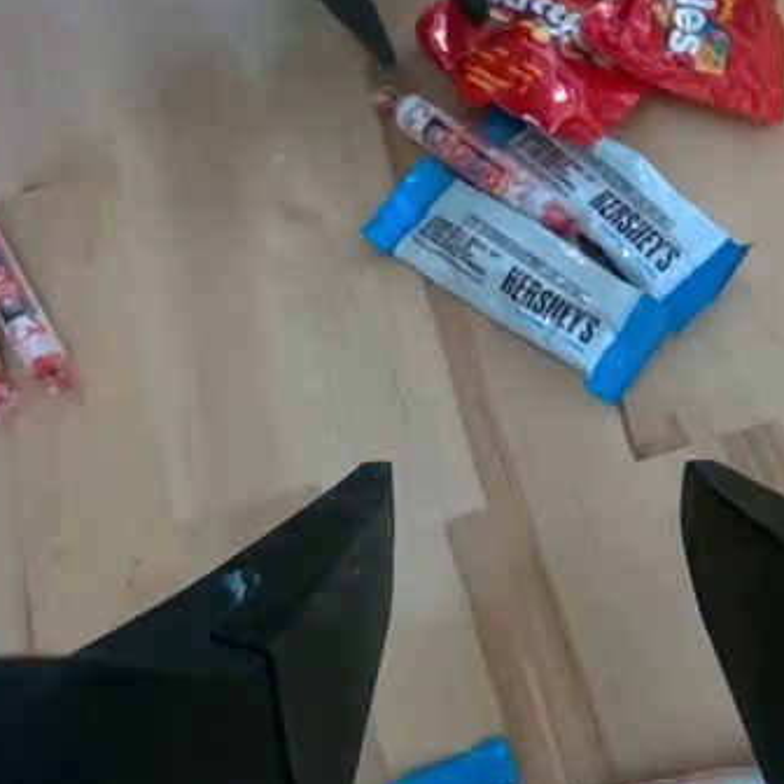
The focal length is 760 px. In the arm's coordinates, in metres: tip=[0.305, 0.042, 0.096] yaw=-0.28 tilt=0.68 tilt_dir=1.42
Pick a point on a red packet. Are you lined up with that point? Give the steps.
Red packet: pixel (689, 31)
Spot straight below the gripper: (564, 560)
Error right in the image: about 0.043 m
Error up in the image: about 0.161 m
Image right, in the arm's axes = (cos(yaw), sin(yaw)) = (cos(-0.28), sin(-0.28)) = (0.961, -0.276)
Image up, in the arm's axes = (-sin(yaw), cos(yaw)) = (0.276, 0.961)
Move = error right * image right + error up * image up = 0.043 * (0.961, -0.276) + 0.161 * (0.276, 0.961) = (0.086, 0.143) m
New position = tip + move = (0.305, 0.042) + (0.086, 0.143) = (0.391, 0.185) m
Length of the move = sqrt(0.086^2 + 0.143^2) = 0.167 m
Lined up (within 0.02 m)? 0.167 >= 0.02, so no
